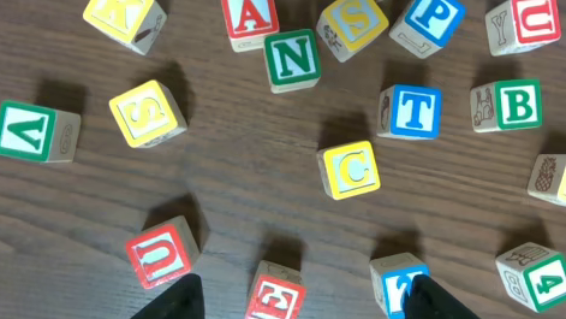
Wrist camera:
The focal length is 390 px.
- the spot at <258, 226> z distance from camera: 25.8 cm.
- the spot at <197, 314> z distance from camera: 9.4 cm.
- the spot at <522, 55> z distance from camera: 26.3 cm.
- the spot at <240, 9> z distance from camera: 22.5 cm.
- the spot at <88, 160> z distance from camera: 25.3 cm.
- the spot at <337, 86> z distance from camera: 25.9 cm.
